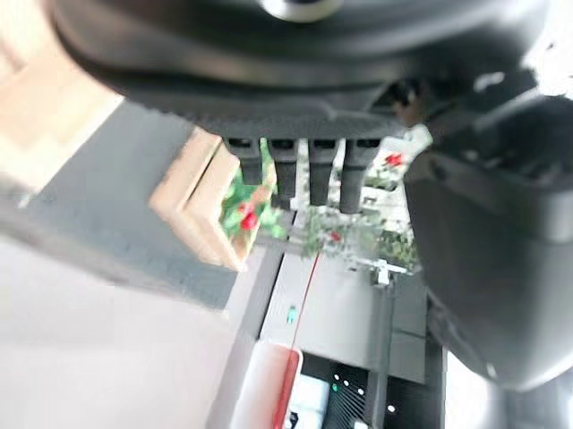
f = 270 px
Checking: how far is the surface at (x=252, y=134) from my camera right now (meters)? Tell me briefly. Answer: The distance from the camera to the surface at (x=252, y=134) is 0.09 m.
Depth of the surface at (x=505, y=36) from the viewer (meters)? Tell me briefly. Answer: The surface at (x=505, y=36) sits 0.05 m from the camera.
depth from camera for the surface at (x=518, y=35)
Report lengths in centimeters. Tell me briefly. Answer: Looking through the camera, the surface at (x=518, y=35) is about 5 cm away.
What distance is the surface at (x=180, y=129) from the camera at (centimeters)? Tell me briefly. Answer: The range from the camera to the surface at (x=180, y=129) is 62 cm.
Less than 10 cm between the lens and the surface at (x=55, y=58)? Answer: no
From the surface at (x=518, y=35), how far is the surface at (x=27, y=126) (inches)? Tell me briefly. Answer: A string stretched from the surface at (x=518, y=35) to the surface at (x=27, y=126) would measure 13 in.
